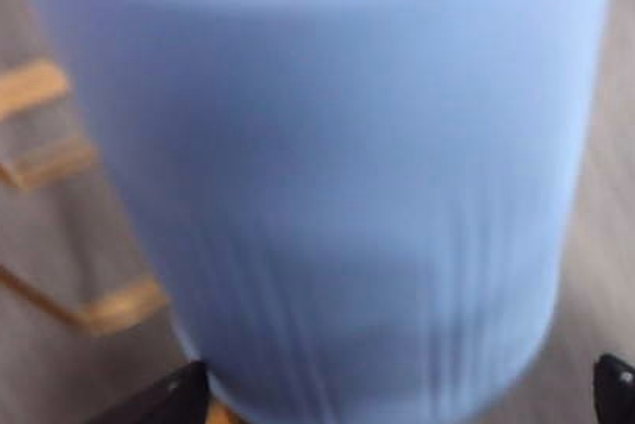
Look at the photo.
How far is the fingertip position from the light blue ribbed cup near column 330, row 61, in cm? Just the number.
7.6
